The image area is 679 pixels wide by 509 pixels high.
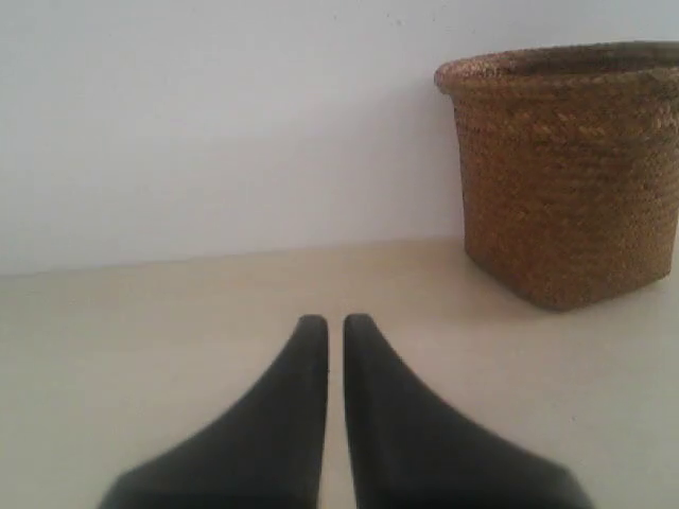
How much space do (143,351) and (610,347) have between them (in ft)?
1.437

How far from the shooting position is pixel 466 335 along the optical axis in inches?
19.80

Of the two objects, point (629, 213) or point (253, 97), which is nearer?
point (629, 213)

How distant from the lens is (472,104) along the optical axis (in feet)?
1.591

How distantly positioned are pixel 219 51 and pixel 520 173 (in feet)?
1.222

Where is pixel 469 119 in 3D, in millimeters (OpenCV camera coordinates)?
(127, -107, 503)

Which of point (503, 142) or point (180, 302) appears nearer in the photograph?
point (503, 142)

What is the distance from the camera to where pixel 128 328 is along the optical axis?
0.562 metres

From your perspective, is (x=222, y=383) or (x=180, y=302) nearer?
(x=222, y=383)

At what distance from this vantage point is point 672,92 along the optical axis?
40.8 cm

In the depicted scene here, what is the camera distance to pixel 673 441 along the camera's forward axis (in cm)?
36.8

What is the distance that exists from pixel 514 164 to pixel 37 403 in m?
0.472

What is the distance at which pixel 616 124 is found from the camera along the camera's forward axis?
0.423 meters

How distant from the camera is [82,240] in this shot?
70.6 centimetres

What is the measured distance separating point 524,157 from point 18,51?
22.66 inches

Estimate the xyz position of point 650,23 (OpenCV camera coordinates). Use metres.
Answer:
(0.367, -0.243, 0.617)

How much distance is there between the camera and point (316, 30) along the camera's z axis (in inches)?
24.12

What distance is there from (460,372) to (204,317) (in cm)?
28.0

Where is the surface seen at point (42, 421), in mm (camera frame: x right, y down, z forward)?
(-244, 158, 438)

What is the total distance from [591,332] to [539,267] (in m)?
0.074

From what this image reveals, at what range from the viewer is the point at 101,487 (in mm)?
371
